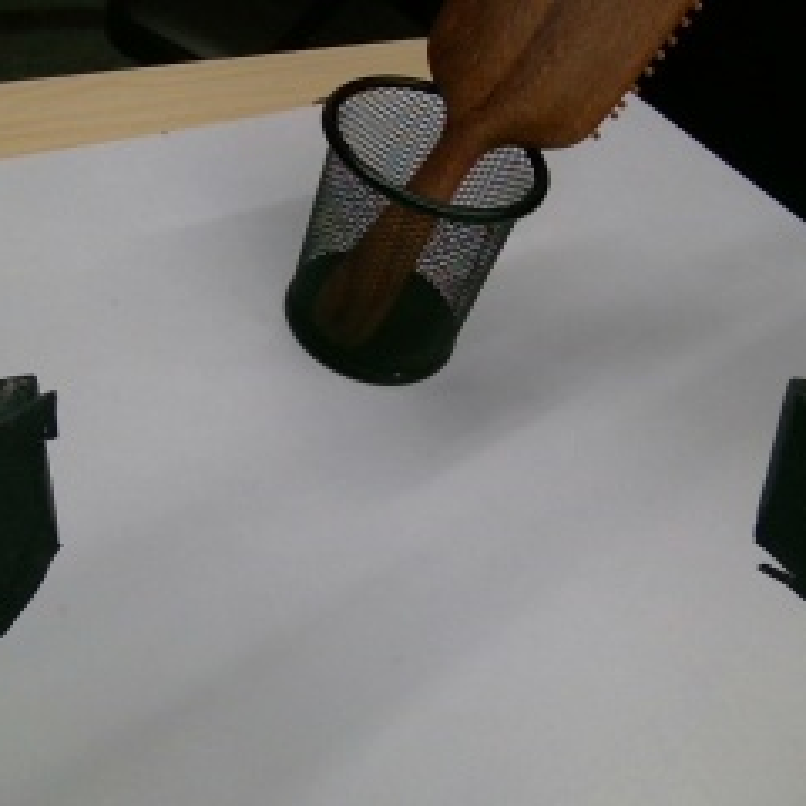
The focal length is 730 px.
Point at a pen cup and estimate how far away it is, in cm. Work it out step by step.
Pixel: (371, 219)
Edge pixels: (321, 190), (480, 284)
Apparent size = sqrt((480 - 321)**2 + (284 - 190)**2) = 185 px
Actual size ~ 7.2 cm
Depth = focal length * actual size / apparent size = 730 * 7.2 / 185 = 28.4 cm
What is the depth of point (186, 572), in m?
0.249
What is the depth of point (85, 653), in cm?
22.5
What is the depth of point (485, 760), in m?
0.236
